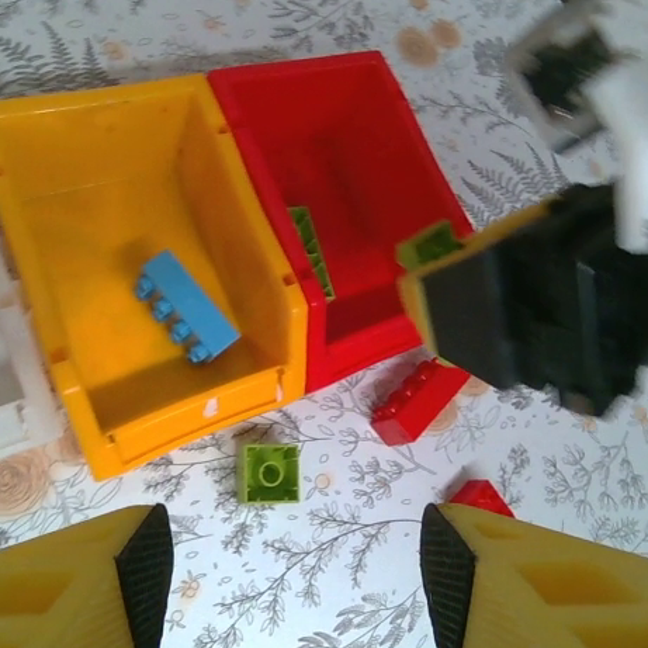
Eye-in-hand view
Relative to my fingers, the blue brick at [183, 301] is on my left.
The lateral shift required before the jaws line up with the yellow-orange bin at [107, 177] is 11 cm to the left.
The fingertips would come level with the blue brick at [183, 301] after a forward move of 21 cm.
Measured against the claw, the green brick at [267, 465] lies left.
Pointing the TCP at the yellow-orange bin means moving it in the image up.
